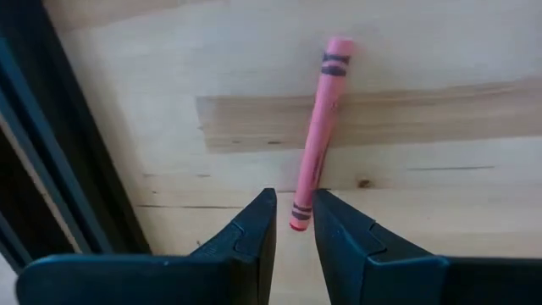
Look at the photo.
> From the fingertips, how would one move along the gripper's axes to arrive at the pink crayon at (321, 127), in cm? Answer in JSON. Use signs: + is right and up and forward.
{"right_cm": 0.8, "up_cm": 3.0, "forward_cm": 0.2}
> From the fingertips, how would one move along the gripper's axes to arrive at the dark frame rail at (59, 152), in cm? Answer in JSON. Count right and up and forward as positive.
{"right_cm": -9.8, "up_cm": 1.8, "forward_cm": 0.8}
